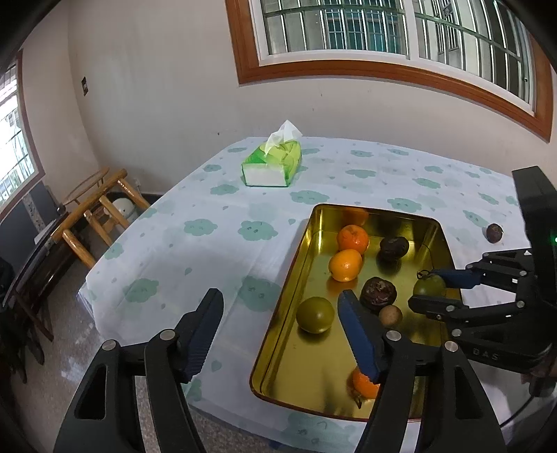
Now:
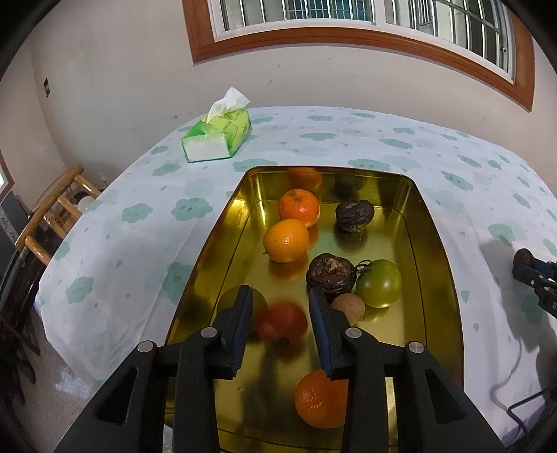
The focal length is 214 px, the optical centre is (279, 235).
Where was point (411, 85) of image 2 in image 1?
[441, 121]
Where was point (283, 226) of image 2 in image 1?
[346, 255]
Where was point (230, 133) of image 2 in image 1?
[288, 165]
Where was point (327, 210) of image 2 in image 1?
[373, 243]
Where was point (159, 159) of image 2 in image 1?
[214, 177]
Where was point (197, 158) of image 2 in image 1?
[255, 183]
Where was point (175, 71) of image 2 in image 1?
[220, 89]
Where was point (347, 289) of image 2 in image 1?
[390, 303]
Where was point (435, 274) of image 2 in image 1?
[450, 294]
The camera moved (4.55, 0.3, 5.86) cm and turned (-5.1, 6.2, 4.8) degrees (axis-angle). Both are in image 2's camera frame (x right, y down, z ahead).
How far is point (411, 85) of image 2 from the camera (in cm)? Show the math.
Match in image 1: (441, 121)
Lens distortion: too large to triangulate
Depth by eye: about 52.4 cm
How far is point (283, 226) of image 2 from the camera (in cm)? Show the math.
Match in image 1: (346, 255)
Lens distortion: small
With the camera's turn undone = (346, 255) rotated by (5.1, -6.2, -4.8) degrees = (322, 231)
Shift in x = 322 - 283 = 39 px
Pixels from centre = 322 - 279 = 43 px
Depth = (focal length * move right - pixels from centre * move ahead) / shift = (214 * 4.55 - 43 * 5.86) / 39 = (973.7 - 251.98) / 39 = 721.72 / 39 = 18.5 cm
